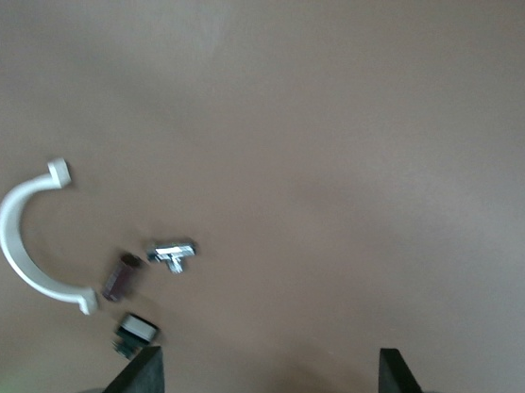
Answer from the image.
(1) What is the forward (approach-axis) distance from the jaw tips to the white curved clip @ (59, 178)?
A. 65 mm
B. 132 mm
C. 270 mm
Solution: C. 270 mm
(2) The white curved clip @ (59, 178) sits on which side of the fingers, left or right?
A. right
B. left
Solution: B. left
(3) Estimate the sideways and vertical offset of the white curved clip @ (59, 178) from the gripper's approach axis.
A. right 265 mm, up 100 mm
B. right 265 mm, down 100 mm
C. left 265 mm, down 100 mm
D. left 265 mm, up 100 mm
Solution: D. left 265 mm, up 100 mm
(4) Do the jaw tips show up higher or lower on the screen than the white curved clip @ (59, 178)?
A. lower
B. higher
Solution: A. lower
